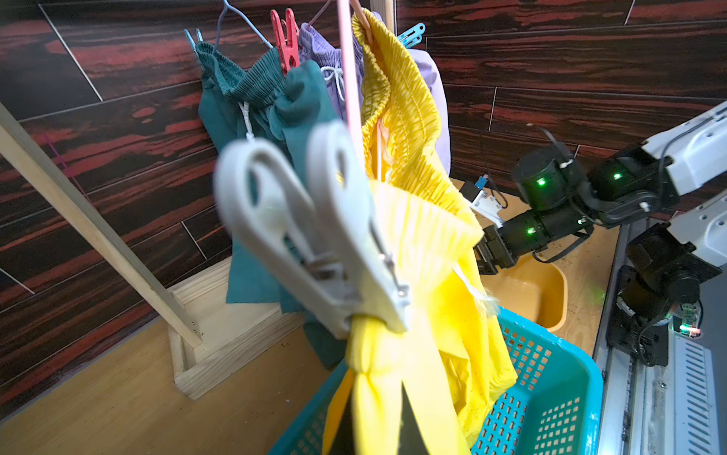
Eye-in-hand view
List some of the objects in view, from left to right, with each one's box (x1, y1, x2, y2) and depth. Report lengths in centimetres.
- teal plastic basket: [269, 308, 603, 455], 32.2 cm
- red clothespin: [271, 8, 300, 75], 26.2 cm

